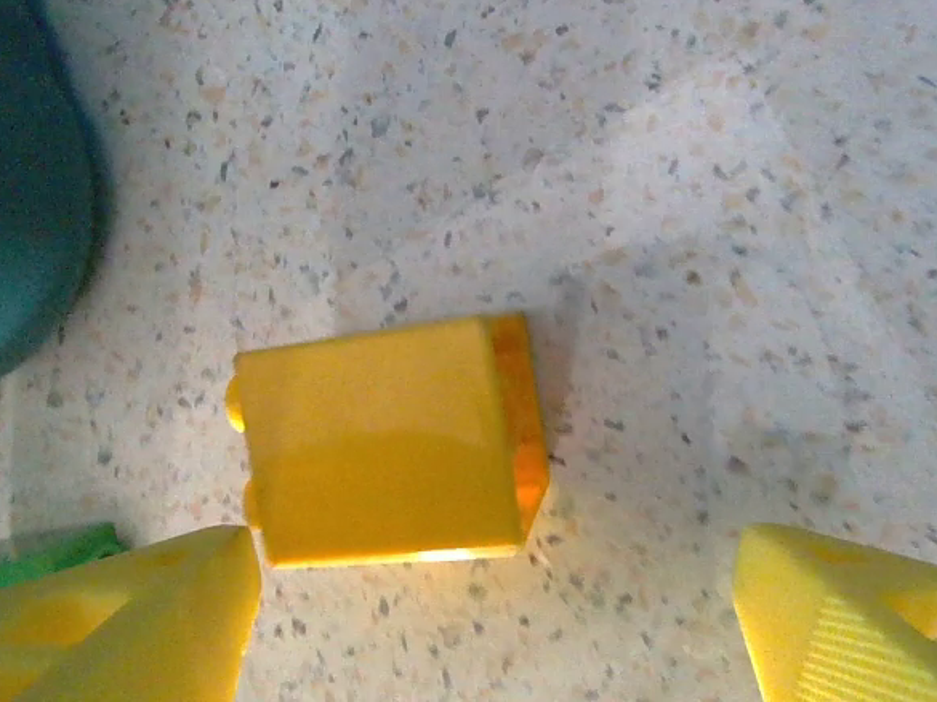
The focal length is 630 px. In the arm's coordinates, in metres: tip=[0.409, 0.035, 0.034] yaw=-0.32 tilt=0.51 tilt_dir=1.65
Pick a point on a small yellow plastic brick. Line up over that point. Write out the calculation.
Small yellow plastic brick: pixel (394, 441)
Going straight down, the gripper lands at: (493, 556)
Gap right in the image ≈ -0.012 m
Gap up in the image ≈ 0.019 m
Image right, in the arm's axes = (cos(yaw), sin(yaw)) = (cos(-0.32), sin(-0.32)) = (0.949, -0.315)
Image up, in the arm's axes = (-sin(yaw), cos(yaw)) = (0.315, 0.949)
Move = gap right × image right + gap up × image up = -0.012 × (0.949, -0.315) + 0.019 × (0.315, 0.949) = (-0.005, 0.022) m
Goal = tip + move = (0.409, 0.035) + (-0.005, 0.022) = (0.404, 0.057) m
Length of the move = √((-0.005)² + 0.022²) = 0.023 m
Lined up before the move (within 0.02 m)? 0.023 ≥ 0.02, so no
